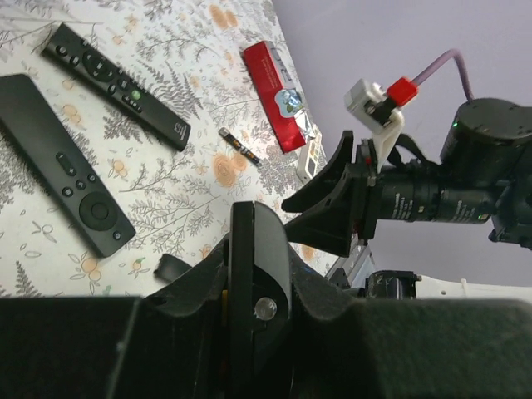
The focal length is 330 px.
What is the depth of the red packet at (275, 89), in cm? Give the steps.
True size ≈ 18.0 cm
Endpoints: (256, 44), (301, 146)
Size in the image = √((301 - 256)² + (146 - 44)²) = 111 px
Distance from the camera = focal length × true size / size in the image = 330 × 18.0 / 111 = 53.5 cm
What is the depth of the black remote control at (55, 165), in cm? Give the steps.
True size ≈ 3.6 cm
Endpoints: (40, 176), (79, 149)
Size in the image = √((79 - 40)² + (176 - 149)²) = 47 px
Distance from the camera = focal length × true size / size in the image = 330 × 3.6 / 47 = 25.3 cm
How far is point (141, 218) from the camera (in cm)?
30.8
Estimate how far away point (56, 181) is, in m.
0.24
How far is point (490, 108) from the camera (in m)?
0.26
